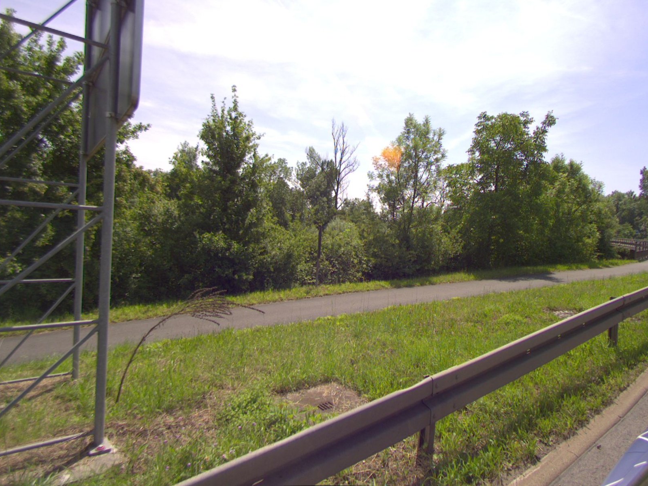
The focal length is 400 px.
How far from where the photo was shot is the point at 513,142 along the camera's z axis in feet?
58.9

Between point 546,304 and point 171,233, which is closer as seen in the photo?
point 546,304

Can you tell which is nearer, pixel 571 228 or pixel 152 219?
pixel 152 219

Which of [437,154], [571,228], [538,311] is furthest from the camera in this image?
[571,228]

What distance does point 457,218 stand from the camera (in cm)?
1819

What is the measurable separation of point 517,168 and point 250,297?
15.1m

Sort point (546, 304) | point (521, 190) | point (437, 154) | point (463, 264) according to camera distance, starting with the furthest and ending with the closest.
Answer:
point (521, 190) > point (463, 264) > point (437, 154) > point (546, 304)

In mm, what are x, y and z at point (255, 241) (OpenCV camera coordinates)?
(-2095, -34, 12334)

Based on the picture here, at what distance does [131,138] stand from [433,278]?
10.3 metres

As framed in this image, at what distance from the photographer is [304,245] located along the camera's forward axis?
13.8 m

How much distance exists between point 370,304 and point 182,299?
494 cm

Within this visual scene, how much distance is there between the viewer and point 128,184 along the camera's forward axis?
1032cm

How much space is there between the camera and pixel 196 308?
9.37 metres

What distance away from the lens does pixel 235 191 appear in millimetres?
12523

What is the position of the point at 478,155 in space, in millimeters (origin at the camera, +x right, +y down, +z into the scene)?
(7599, -4138, 19625)

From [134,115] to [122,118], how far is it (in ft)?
1.30

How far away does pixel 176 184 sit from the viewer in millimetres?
13318

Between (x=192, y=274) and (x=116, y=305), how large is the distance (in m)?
1.86

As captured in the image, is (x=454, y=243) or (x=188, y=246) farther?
(x=454, y=243)

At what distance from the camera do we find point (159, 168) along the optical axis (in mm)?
13014

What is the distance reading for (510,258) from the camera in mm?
18915

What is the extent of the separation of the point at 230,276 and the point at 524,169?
13963 millimetres

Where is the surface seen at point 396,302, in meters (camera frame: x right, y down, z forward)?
(1.73, 1.36, 9.54)
